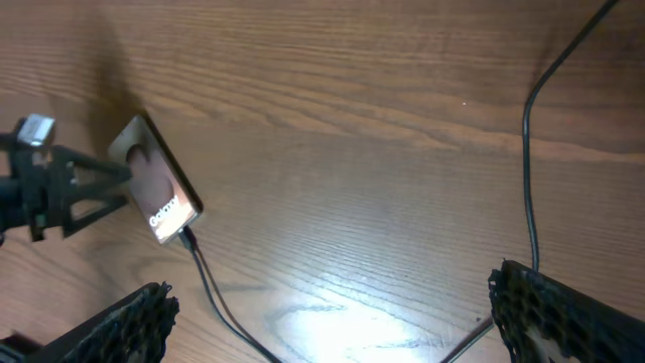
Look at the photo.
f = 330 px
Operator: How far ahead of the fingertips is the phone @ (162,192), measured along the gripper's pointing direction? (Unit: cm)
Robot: It's 29.5 cm.
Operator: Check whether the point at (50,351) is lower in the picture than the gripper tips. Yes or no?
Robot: Yes.
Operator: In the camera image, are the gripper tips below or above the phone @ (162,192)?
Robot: The gripper tips appear below the phone @ (162,192) in the camera image.
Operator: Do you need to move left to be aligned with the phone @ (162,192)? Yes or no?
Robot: Yes.
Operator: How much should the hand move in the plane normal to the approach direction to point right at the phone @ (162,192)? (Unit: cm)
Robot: Move the gripper 20.0 cm to the left and 11.4 cm down.
